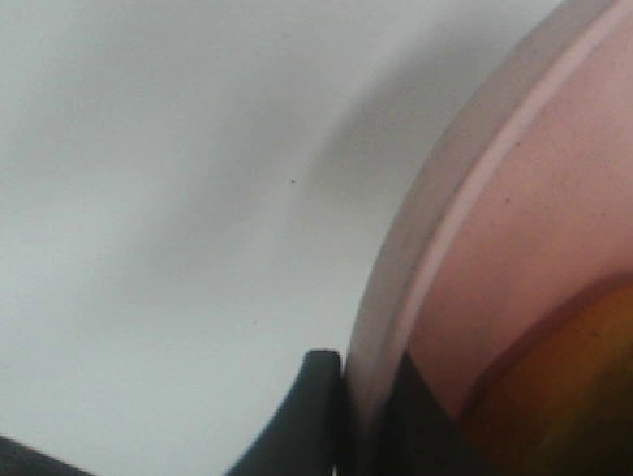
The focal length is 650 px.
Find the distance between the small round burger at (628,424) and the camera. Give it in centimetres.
13.4
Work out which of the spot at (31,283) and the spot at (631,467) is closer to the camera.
spot at (631,467)
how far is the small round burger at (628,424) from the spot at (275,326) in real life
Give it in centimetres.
12.6
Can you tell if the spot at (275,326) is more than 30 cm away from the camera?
No
